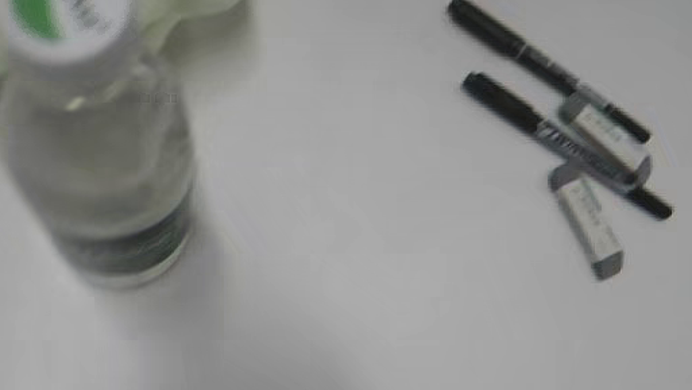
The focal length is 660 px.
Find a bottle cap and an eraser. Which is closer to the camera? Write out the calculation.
Bottle cap: pixel (74, 42), depth ≈ 15.2 cm
Eraser: pixel (582, 207), depth ≈ 35.6 cm
Compare the depths: 15.2 < 35.6
Closer to the camera: bottle cap
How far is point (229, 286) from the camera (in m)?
0.321
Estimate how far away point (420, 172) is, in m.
0.353
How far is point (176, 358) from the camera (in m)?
0.309
